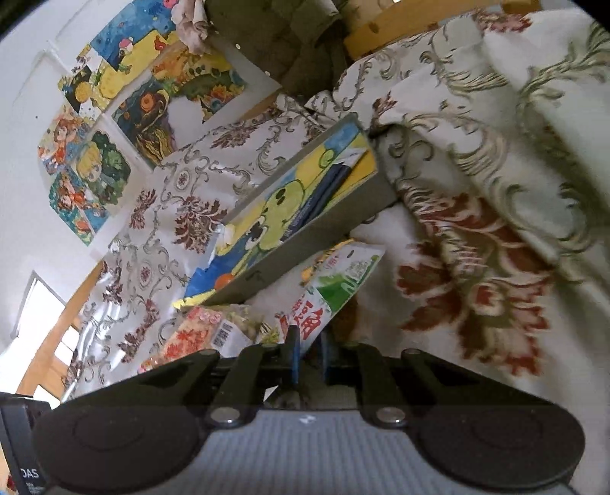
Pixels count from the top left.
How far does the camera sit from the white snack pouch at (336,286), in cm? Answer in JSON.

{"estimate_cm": 16.6}

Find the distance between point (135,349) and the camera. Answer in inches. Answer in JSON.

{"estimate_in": 18.7}

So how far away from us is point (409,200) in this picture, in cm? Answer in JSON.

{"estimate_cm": 22.7}

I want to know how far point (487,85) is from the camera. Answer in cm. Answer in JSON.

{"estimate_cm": 15.9}

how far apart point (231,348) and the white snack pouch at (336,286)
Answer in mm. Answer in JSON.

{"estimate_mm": 154}

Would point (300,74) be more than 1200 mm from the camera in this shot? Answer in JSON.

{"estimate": false}

